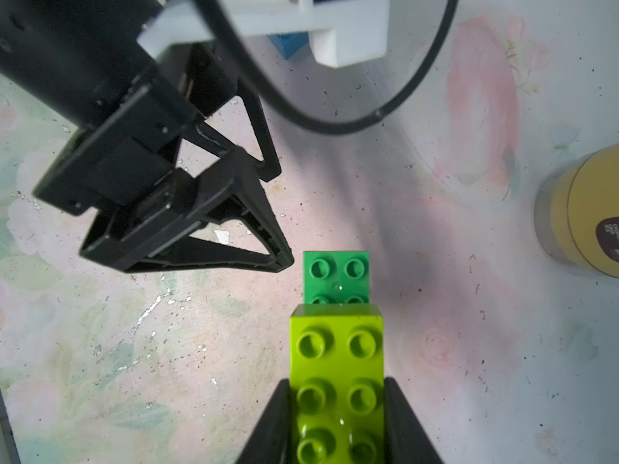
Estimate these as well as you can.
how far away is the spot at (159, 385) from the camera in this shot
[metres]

0.258m.

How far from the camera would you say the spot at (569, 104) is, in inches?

10.8in.

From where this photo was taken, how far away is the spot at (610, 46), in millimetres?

279mm.

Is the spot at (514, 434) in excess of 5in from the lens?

Yes.

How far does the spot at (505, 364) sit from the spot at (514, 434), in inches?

2.7in.

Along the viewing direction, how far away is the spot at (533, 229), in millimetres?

264mm.

